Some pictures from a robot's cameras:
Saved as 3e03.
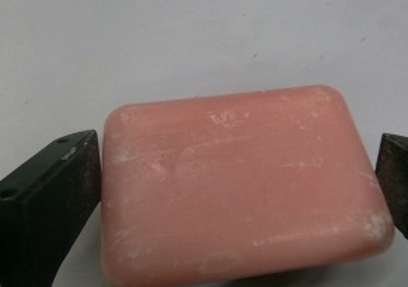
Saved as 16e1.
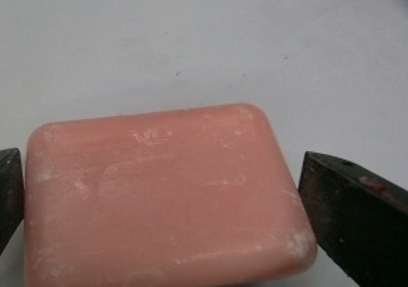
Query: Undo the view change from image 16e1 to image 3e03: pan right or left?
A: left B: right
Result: B: right
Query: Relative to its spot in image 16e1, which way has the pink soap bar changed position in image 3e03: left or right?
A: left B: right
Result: B: right
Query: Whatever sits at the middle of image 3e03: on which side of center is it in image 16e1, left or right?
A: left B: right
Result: A: left
